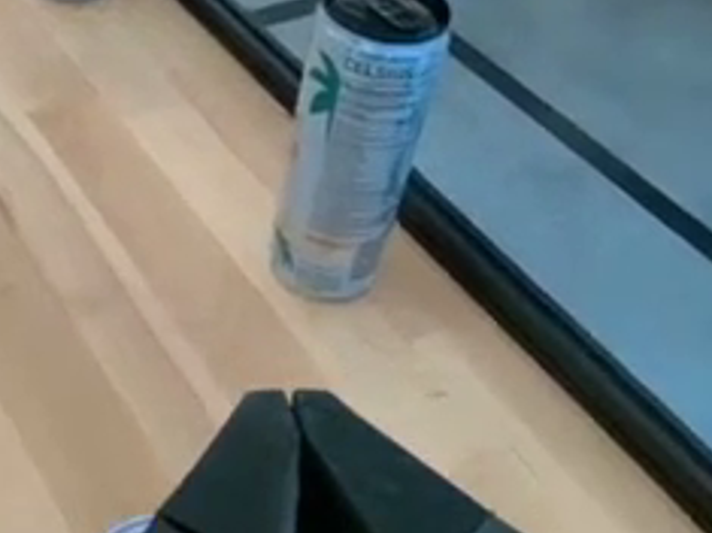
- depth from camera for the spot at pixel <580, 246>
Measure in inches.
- 75.1 in or so.
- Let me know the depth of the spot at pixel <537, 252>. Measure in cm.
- 187.1 cm, roughly.
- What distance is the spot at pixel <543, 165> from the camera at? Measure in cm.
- Its depth is about 206.6 cm.
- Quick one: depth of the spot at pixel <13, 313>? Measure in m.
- About 0.459 m.
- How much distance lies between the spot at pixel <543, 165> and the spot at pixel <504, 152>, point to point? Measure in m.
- About 0.081 m, straight-line.
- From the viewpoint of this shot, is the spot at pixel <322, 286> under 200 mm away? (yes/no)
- No
